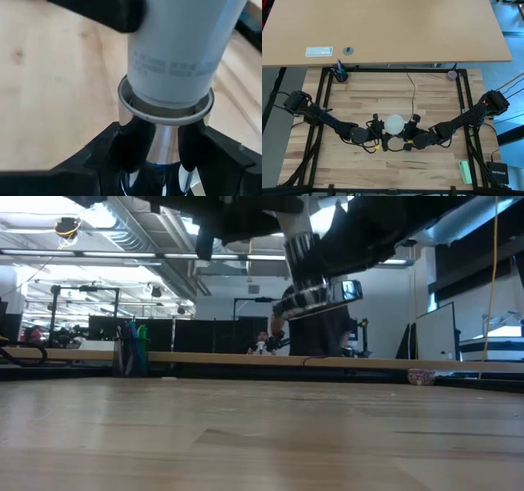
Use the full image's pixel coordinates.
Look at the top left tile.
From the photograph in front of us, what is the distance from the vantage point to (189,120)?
0.231ft

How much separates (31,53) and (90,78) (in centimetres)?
10.7

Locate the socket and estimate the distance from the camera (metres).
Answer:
(159,132), 0.072 metres

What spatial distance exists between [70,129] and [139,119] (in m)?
0.193

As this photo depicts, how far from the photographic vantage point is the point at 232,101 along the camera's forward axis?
0.336m

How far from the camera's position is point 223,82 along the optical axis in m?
0.366

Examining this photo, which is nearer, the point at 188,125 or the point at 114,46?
the point at 188,125

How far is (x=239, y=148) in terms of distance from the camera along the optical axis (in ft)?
0.223

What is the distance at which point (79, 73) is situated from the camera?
0.309 meters

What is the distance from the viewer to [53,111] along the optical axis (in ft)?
0.842

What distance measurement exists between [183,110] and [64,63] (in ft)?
0.939

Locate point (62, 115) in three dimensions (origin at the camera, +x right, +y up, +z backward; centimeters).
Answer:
(-9.0, -2.3, -25.5)

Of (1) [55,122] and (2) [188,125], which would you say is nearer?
(2) [188,125]

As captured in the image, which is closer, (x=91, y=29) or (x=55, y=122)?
(x=55, y=122)

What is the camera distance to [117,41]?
38.5 cm

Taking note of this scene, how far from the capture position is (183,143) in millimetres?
77

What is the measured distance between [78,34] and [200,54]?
0.361 m

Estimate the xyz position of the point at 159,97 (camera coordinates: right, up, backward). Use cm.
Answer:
(1.0, 0.0, -6.6)
